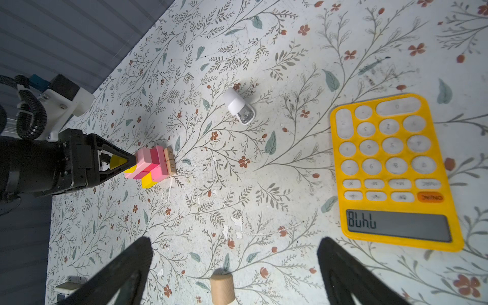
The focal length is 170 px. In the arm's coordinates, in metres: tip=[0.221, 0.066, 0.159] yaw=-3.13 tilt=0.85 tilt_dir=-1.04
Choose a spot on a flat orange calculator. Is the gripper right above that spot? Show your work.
Flat orange calculator: at (391, 163)
Spot straight below the gripper: (291, 216)
Gap right in the image ≈ 0.107 m
Gap up in the image ≈ 0.053 m
Image right, in the arm's axes = (cos(yaw), sin(yaw)) = (cos(-3.13), sin(-3.13)) = (-1.000, -0.012)
Image up, in the arm's axes = (-sin(yaw), cos(yaw)) = (0.012, -1.000)
Move = gap right · image right + gap up · image up = 0.107 · (-1.000, -0.012) + 0.053 · (0.012, -1.000) = (-0.106, -0.054) m
Target = tip + move = (0.221, 0.066) + (-0.106, -0.054) = (0.115, 0.012) m
Length of the move = √((-0.106)² + (-0.054)²) = 0.119 m
Lined up (within 0.02 m)? 0.119 ≥ 0.02, so no
